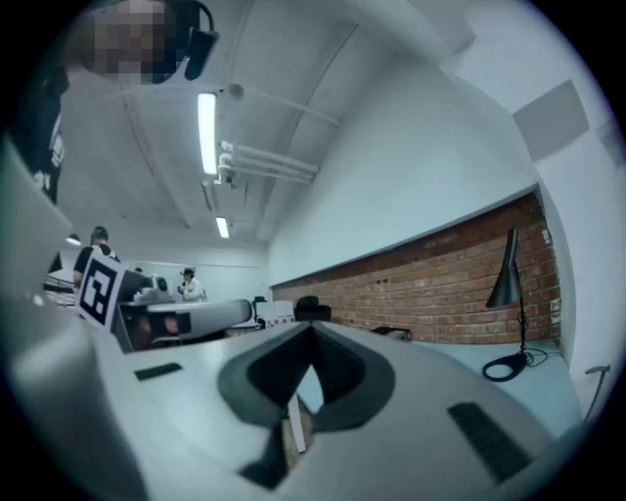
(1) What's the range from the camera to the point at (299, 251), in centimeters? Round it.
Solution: ~227 centimeters
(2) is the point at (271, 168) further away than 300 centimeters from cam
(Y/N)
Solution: N
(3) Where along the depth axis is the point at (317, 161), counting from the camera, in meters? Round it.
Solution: ~1.93 meters
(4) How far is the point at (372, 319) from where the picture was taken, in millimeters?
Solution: ~1105 millimeters
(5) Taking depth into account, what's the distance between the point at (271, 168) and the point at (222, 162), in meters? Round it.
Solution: ~0.64 meters
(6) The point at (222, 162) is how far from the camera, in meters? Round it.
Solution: ~1.51 meters
